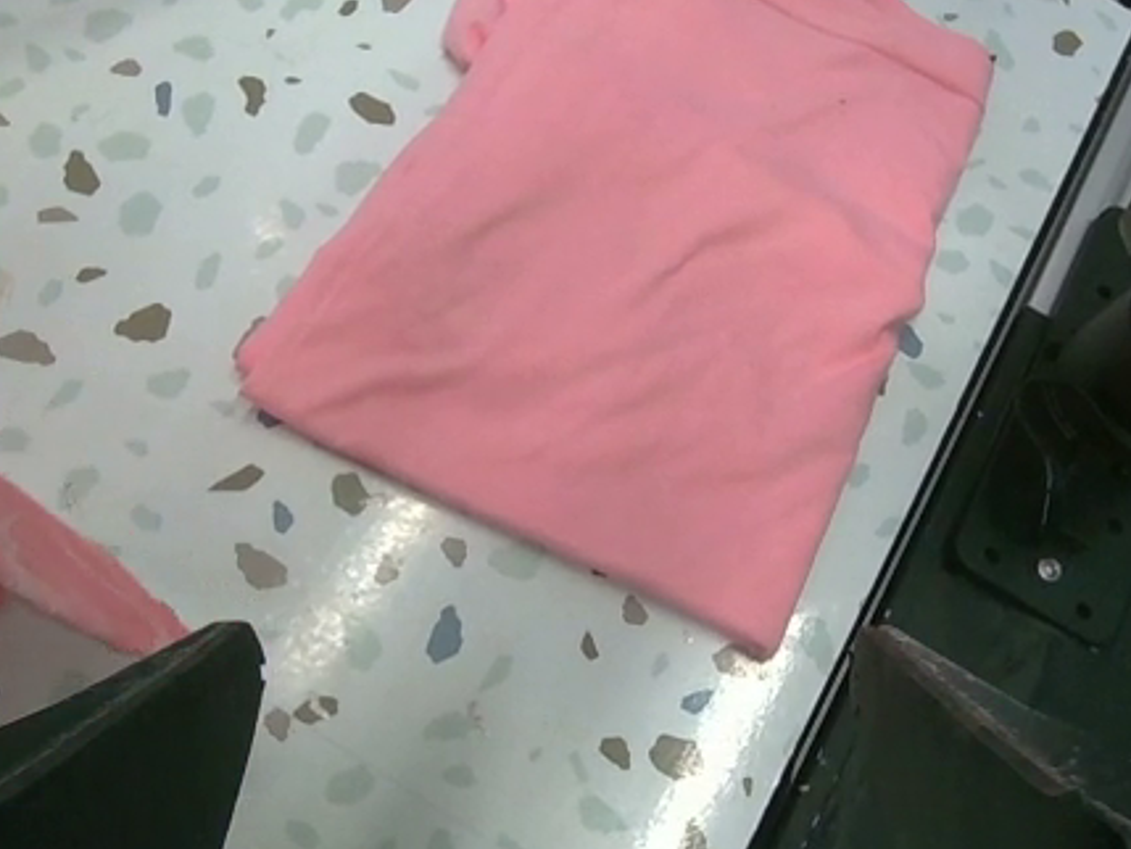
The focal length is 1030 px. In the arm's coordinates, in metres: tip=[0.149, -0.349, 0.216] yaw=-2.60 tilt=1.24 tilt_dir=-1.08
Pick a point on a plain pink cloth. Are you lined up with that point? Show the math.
Plain pink cloth: pixel (647, 288)
Going straight down, the gripper lands at: (478, 792)
Error right in the image: about 0.055 m
Error up in the image: about 0.187 m
Image right, in the arm's axes = (cos(yaw), sin(yaw)) = (cos(-2.60), sin(-2.60)) = (-0.857, -0.516)
Image up, in the arm's axes = (-sin(yaw), cos(yaw)) = (0.516, -0.857)
Move = error right * image right + error up * image up = 0.055 * (-0.857, -0.516) + 0.187 * (0.516, -0.857) = (0.049, -0.189) m
New position = tip + move = (0.149, -0.349) + (0.049, -0.189) = (0.198, -0.538) m
Distance to move = sqrt(0.049^2 + (-0.189)^2) = 0.195 m
Lined up (within 0.02 m)? 0.195 >= 0.02, so no
